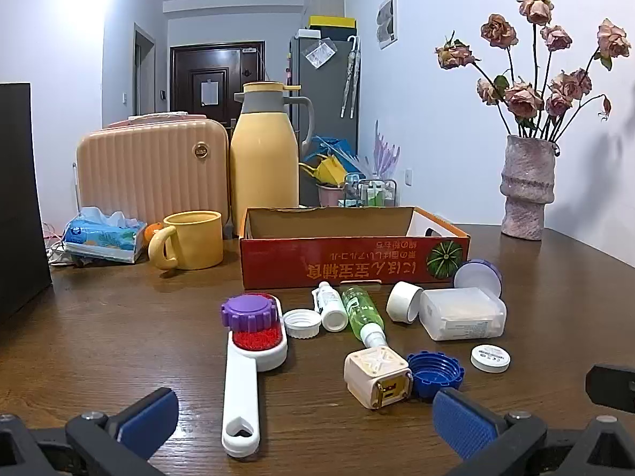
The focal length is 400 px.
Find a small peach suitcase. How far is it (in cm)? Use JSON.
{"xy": [150, 171], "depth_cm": 69.9}
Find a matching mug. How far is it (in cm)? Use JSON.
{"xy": [194, 239], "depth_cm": 59.9}
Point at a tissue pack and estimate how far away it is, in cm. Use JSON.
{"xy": [105, 235], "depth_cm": 61.6}
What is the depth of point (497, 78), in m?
0.668
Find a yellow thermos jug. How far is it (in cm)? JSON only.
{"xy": [264, 149], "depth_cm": 72.7}
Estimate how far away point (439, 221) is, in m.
0.647
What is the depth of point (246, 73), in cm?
439.6
